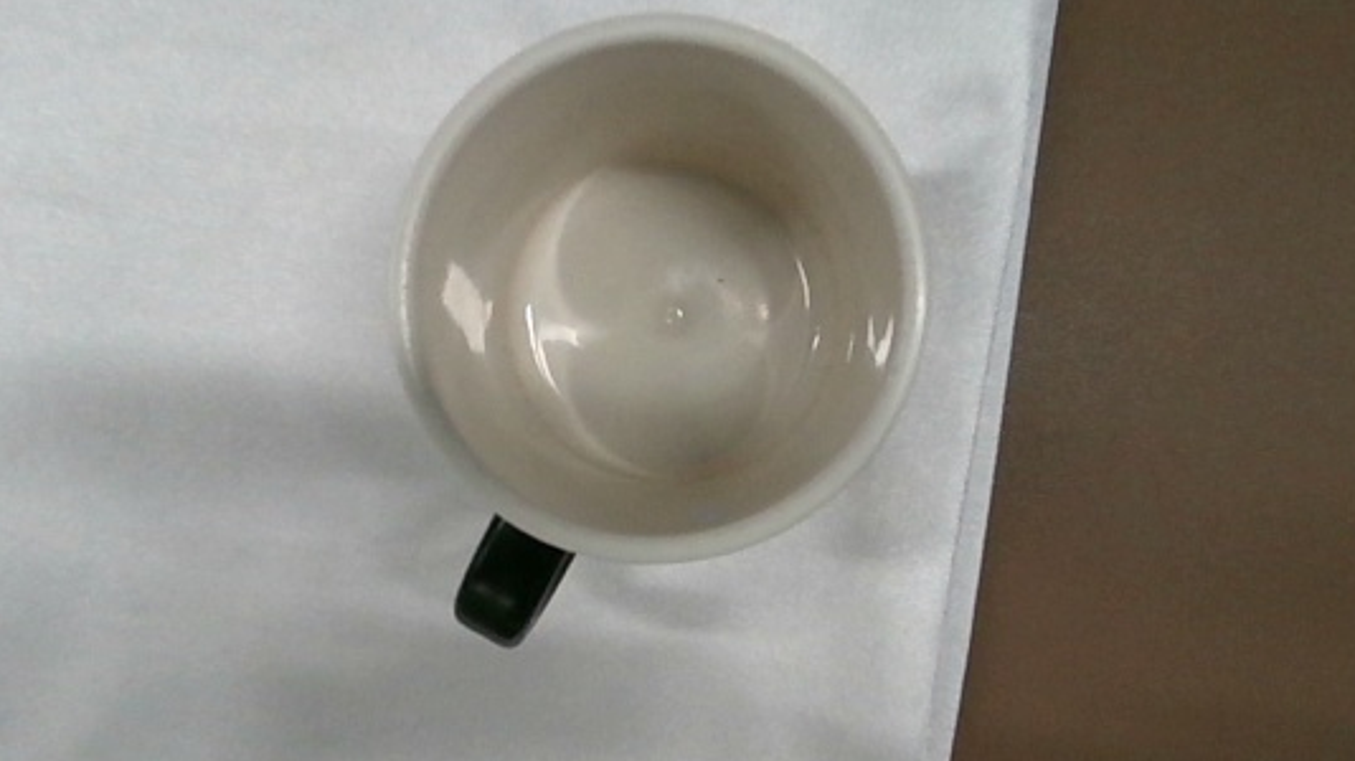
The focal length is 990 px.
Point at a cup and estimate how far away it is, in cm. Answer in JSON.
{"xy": [661, 277], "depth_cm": 25.0}
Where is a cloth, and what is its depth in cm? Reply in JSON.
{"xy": [153, 528], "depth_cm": 26.3}
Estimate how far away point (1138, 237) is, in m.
0.25
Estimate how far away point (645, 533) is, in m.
0.19
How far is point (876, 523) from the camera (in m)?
0.25
